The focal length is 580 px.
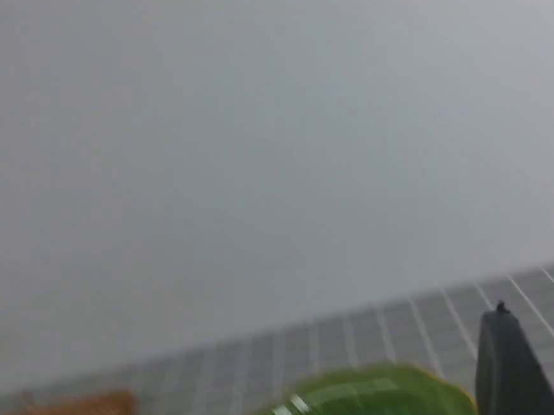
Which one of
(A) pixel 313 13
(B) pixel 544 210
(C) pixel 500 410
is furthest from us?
(B) pixel 544 210

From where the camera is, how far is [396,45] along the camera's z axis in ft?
2.148

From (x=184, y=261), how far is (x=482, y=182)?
1.311ft

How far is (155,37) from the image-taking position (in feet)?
2.128

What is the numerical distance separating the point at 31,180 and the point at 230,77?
26.2 cm

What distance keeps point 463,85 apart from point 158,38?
0.351 metres

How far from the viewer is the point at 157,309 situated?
31.26 inches

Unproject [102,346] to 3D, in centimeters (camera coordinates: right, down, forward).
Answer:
(-23.5, 18.9, 81.7)

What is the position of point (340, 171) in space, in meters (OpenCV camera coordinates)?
(0.079, -0.045, 0.717)

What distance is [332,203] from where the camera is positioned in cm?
73.7

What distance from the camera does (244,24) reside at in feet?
2.113

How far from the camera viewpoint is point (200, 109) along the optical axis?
0.680 metres

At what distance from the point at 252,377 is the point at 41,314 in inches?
11.22

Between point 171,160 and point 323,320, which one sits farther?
point 323,320

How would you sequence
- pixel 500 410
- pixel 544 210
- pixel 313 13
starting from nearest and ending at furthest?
pixel 500 410 < pixel 313 13 < pixel 544 210

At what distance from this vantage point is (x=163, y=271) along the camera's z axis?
76.9 cm

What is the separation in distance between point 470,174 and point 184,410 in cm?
46.1

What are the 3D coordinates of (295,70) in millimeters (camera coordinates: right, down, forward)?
(21, -157, 665)

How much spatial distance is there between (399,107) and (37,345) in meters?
0.567

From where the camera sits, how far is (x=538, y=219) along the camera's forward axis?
0.757 metres

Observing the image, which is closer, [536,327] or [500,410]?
[500,410]

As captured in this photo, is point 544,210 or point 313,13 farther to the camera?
point 544,210

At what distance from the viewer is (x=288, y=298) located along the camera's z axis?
800mm
